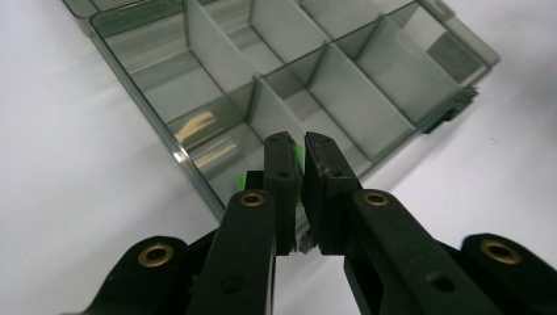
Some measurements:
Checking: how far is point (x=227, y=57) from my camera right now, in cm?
14.6
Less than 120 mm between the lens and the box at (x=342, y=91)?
No.
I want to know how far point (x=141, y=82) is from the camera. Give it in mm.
163
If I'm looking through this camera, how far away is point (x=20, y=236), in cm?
12.3
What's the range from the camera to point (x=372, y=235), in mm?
62
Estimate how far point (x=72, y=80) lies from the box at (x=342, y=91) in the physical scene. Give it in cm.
15.1
